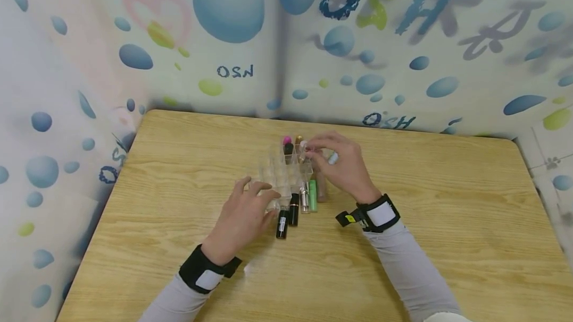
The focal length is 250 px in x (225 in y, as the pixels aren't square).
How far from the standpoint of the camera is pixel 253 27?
45.8cm

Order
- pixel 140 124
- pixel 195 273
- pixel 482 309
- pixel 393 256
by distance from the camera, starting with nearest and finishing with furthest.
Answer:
pixel 195 273 < pixel 393 256 < pixel 482 309 < pixel 140 124

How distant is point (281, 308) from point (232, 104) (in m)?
0.524

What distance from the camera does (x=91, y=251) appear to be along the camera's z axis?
482 millimetres

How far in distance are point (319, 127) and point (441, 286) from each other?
45.6 centimetres

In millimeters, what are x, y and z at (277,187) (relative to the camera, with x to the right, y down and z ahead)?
(-20, 67, 567)

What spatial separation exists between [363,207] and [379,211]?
0.029 meters

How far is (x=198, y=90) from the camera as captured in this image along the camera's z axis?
1.997ft

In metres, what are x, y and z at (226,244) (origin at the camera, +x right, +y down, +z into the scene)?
(-0.092, 0.141, 0.375)

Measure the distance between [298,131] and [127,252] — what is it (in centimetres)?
48.6

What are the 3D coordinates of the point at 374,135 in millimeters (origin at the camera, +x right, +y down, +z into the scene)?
(235, -76, 693)

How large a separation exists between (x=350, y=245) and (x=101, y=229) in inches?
20.65

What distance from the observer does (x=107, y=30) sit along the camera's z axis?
465mm

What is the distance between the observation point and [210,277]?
0.362 m

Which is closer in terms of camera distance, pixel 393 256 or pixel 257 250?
pixel 393 256

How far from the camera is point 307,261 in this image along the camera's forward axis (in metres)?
0.511

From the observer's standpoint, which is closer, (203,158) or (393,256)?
(393,256)

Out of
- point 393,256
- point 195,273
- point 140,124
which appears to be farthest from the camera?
point 140,124

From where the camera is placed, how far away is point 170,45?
0.503 meters

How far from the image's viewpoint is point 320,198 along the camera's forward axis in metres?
0.575

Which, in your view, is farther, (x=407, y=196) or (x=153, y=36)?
(x=407, y=196)

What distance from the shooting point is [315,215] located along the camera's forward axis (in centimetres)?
55.8

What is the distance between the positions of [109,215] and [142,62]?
377mm
